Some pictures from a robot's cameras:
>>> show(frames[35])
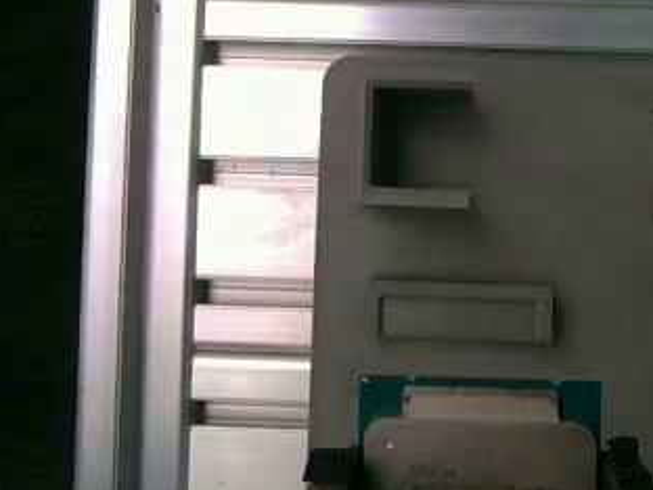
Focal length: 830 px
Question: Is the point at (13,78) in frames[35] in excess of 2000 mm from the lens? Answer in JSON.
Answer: {"estimate": false}

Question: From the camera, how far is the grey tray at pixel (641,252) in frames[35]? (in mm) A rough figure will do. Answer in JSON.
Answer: {"estimate_mm": 260}

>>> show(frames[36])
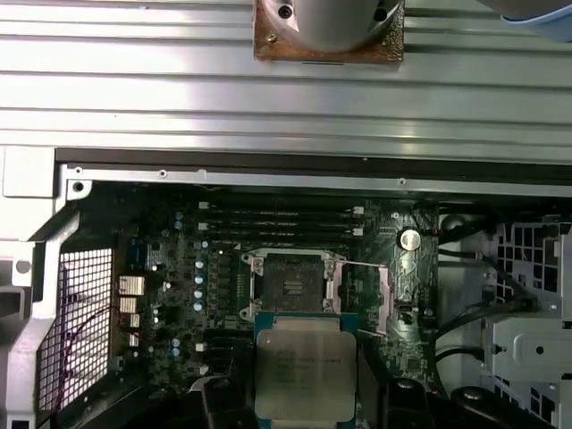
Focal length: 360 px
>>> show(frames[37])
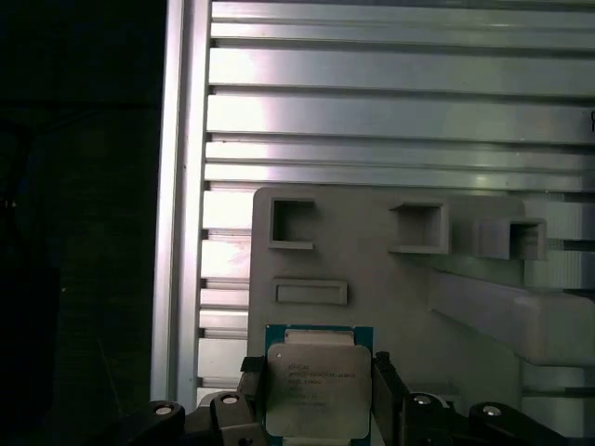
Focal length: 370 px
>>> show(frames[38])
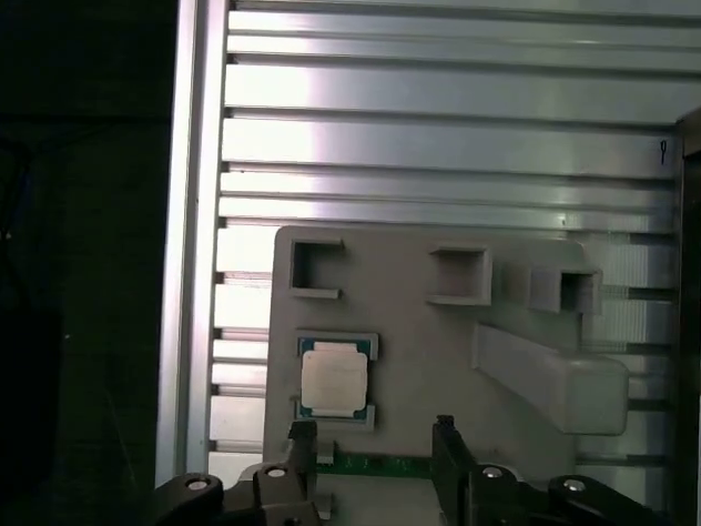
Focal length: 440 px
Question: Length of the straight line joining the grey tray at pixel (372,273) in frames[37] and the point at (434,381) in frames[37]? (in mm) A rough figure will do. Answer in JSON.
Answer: {"estimate_mm": 98}

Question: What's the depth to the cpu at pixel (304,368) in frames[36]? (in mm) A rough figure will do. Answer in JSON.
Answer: {"estimate_mm": 150}

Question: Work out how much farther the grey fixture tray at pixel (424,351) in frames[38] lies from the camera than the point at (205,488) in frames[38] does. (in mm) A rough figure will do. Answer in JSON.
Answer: {"estimate_mm": 206}

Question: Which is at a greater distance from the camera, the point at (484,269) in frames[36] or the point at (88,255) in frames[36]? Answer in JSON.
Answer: {"estimate": "point at (484,269) in frames[36]"}

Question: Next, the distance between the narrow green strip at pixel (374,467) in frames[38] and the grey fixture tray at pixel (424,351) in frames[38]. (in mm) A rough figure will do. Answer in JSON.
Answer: {"estimate_mm": 84}

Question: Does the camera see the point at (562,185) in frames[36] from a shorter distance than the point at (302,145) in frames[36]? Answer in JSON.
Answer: {"estimate": true}

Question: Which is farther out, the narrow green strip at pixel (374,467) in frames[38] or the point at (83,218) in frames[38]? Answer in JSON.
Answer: {"estimate": "point at (83,218) in frames[38]"}

